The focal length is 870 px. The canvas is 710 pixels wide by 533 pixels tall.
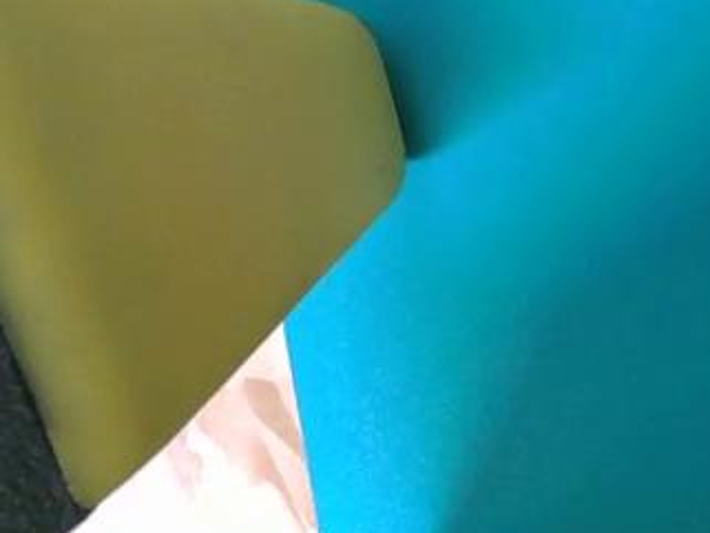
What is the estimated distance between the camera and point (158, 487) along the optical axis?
0.491ft

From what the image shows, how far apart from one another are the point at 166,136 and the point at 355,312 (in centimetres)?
4.1

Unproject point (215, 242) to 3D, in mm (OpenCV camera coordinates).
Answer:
(-9, -2, 58)

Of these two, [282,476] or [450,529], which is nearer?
[450,529]

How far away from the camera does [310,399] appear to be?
0.340 feet

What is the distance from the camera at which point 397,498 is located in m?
0.094

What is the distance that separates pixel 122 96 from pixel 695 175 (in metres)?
0.037

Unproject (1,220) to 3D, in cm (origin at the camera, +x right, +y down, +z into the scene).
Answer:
(-1.9, -0.2, 4.7)

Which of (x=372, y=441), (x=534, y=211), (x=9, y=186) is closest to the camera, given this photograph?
(x=9, y=186)

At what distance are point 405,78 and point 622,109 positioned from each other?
0.023m

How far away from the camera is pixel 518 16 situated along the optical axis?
0.066 meters

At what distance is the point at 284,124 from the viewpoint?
6.4 cm

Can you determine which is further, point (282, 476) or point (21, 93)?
point (282, 476)

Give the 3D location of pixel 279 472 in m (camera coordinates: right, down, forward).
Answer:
(-0.010, 0.027, 0.114)

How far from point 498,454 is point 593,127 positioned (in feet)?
0.105

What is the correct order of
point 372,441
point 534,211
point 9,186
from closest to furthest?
point 9,186 → point 534,211 → point 372,441

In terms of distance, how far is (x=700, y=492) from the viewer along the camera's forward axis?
62 mm

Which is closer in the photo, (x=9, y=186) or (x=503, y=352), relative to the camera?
(x=9, y=186)

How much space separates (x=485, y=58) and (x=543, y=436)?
1.26 inches

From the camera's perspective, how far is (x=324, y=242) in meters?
0.067

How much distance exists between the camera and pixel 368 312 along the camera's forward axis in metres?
0.091

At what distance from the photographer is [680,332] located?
6.2 cm
